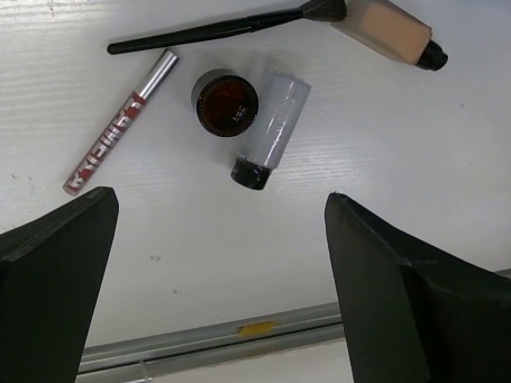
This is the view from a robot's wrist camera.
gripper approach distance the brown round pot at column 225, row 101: 6 in
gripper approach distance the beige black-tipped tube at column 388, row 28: 8 in
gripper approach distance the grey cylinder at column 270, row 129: 6 in
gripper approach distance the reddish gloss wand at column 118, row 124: 5 in
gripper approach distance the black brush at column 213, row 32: 7 in
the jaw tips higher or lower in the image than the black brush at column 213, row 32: lower
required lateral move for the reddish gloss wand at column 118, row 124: left
